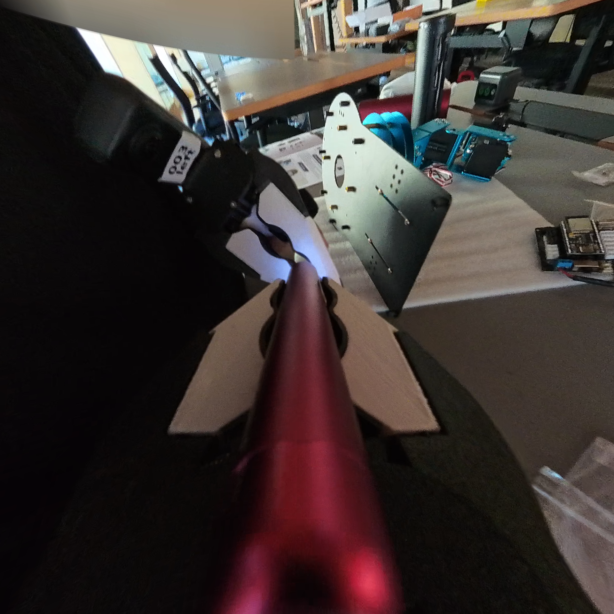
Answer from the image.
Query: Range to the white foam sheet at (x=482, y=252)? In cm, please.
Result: 29.9
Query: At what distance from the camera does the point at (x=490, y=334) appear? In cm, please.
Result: 23.5
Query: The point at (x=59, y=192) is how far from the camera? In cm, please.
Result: 17.3
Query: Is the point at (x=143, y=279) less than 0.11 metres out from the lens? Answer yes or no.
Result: No.
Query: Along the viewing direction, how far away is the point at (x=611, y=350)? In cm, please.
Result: 20.6
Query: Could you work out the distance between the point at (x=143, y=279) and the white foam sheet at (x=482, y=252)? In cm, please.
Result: 35.4
